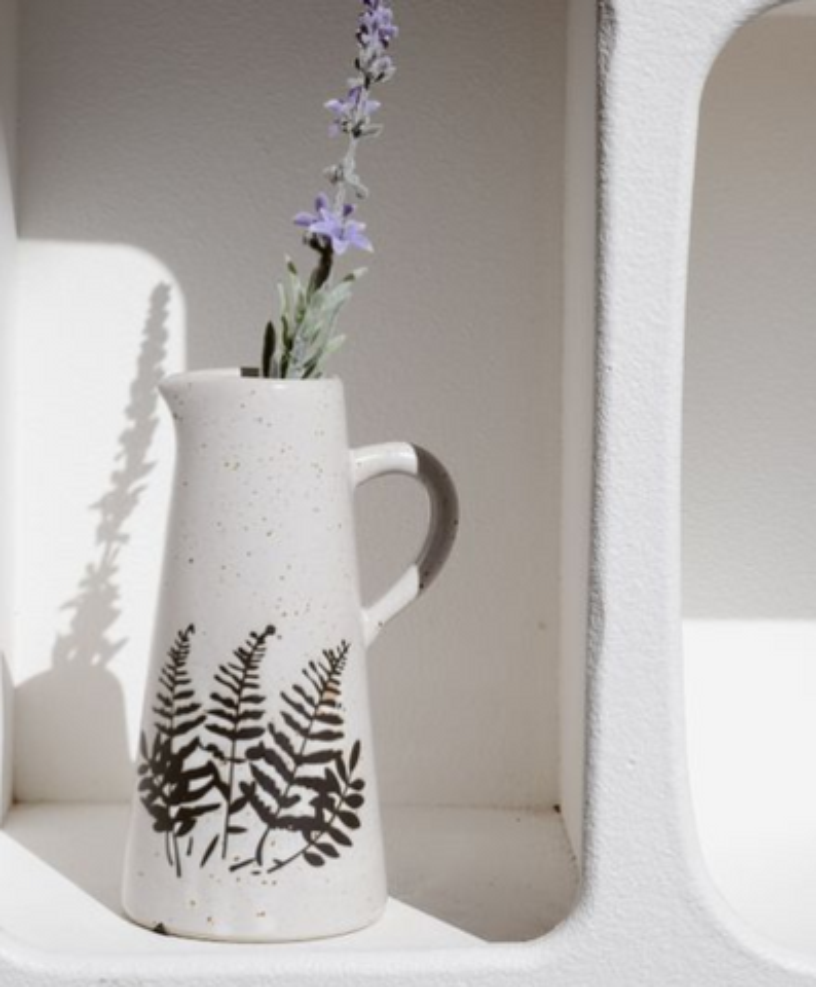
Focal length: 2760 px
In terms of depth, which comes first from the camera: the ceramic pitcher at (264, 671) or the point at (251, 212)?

the ceramic pitcher at (264, 671)

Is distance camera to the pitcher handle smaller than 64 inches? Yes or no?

yes

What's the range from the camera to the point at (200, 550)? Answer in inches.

38.3 inches

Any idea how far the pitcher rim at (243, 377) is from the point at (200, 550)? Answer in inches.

2.5 inches

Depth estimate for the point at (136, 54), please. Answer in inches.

43.7 inches

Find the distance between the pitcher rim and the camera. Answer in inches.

38.7 inches

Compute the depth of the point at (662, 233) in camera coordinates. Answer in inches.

36.3 inches

